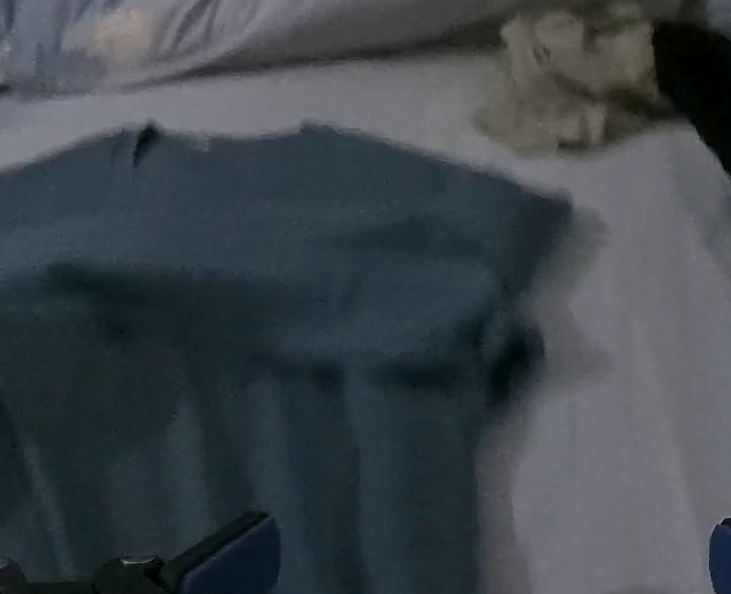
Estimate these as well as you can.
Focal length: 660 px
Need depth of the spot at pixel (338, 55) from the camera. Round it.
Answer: ~27 inches.
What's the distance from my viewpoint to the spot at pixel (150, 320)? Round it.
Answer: ~13 inches.
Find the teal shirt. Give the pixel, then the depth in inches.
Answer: (255, 246), 15 inches
